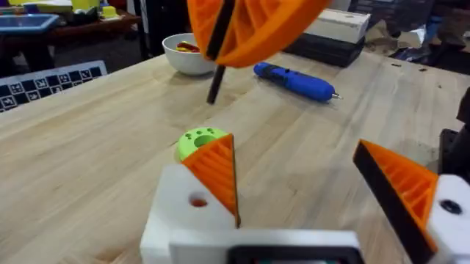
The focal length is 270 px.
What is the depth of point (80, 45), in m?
3.363
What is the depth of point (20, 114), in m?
0.500
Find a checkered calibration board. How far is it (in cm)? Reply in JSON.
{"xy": [28, 87], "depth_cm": 129.6}
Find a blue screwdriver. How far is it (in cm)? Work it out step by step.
Location: (304, 84)
Endpoints: (253, 68), (341, 97)
Size in the image = √((341 − 253)² + (97 − 68)²) = 93 px
Real size ≈ 21.9 cm
Depth = focal length × real size / size in the image = 270 × 21.9 / 93 = 63.6 cm
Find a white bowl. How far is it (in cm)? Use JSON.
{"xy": [188, 62], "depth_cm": 61.4}
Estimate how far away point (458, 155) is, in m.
0.393
